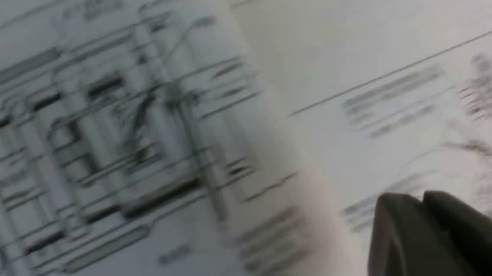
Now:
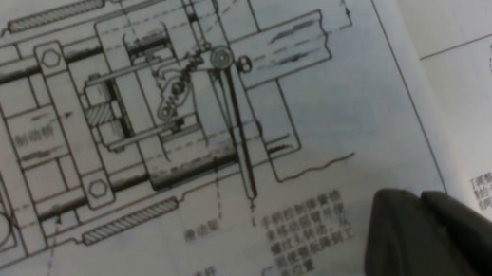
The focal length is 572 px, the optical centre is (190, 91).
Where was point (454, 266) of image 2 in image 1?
on the gripper
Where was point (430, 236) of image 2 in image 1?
on the gripper
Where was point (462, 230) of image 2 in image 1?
on the gripper
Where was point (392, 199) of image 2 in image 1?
on the gripper
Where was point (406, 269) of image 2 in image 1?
on the gripper
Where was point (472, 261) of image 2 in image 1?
on the gripper
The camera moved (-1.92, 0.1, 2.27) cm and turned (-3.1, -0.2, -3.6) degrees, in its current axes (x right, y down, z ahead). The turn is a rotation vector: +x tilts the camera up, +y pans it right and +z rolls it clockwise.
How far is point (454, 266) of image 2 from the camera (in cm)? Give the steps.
In image 1: it moves with the camera, so can't triangulate
Depth by eye ≈ 8.2 cm
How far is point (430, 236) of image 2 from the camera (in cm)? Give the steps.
In image 1: it moves with the camera, so can't triangulate
Depth by eye ≈ 9.1 cm
